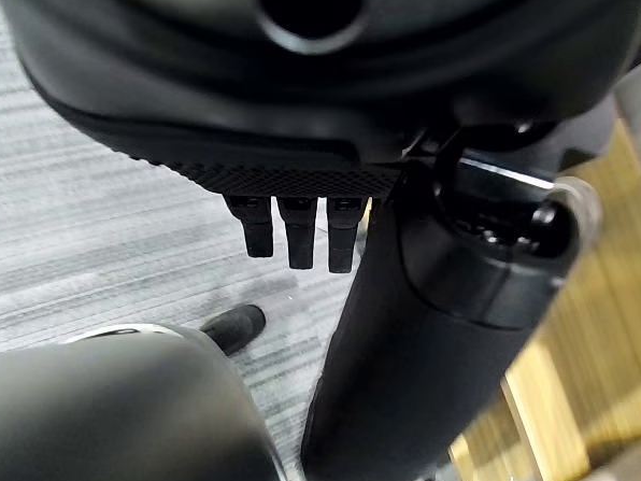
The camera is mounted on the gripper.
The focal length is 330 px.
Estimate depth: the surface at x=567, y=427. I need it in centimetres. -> That's 33.9 centimetres.
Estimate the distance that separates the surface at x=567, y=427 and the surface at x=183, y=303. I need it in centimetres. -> roughly 54.9 centimetres
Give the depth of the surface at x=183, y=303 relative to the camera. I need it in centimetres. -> Approximately 54.3 centimetres.
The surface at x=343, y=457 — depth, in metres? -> 0.077 metres.
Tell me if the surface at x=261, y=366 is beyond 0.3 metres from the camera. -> yes
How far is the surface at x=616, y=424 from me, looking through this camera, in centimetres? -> 35.2 centimetres from the camera.
